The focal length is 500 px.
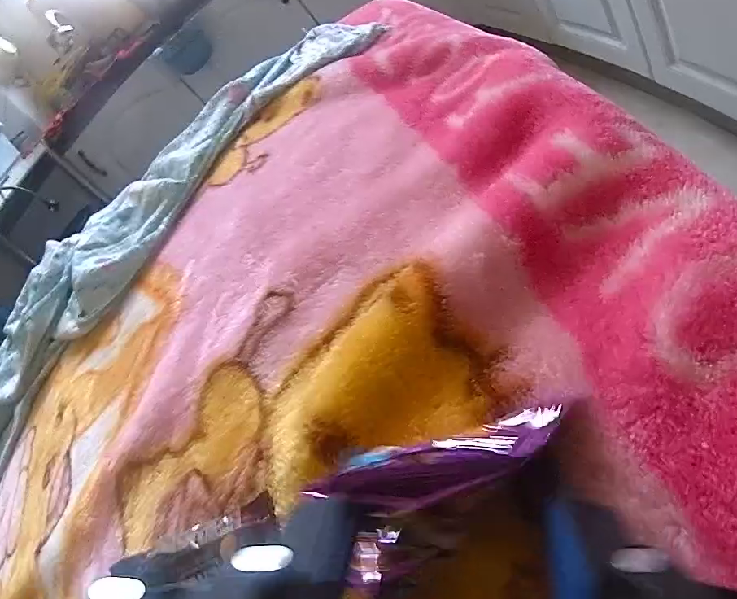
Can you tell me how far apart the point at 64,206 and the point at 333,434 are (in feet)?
5.321

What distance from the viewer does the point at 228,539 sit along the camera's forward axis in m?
0.160

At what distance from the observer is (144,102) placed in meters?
1.331

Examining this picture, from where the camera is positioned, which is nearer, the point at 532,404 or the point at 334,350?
the point at 532,404

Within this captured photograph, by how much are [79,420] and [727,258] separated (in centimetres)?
38.9

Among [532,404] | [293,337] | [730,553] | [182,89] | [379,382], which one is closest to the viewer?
[730,553]

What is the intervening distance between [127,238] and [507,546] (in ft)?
1.445

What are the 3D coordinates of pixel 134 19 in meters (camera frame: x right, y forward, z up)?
(-0.910, 1.502, 1.039)

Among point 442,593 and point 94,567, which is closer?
point 442,593

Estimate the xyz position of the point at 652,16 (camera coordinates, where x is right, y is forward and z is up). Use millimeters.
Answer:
(478, 684, 527)

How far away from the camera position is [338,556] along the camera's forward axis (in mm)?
81

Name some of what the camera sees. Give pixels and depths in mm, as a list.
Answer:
- purple wrapper (440, 475): 100 mm

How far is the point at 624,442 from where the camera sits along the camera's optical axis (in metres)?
0.103

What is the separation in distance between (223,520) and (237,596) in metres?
0.110

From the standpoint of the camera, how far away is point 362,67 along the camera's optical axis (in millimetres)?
320

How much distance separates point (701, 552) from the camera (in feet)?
0.257

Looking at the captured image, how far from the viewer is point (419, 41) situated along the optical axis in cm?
28.8

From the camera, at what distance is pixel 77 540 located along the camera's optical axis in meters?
0.227
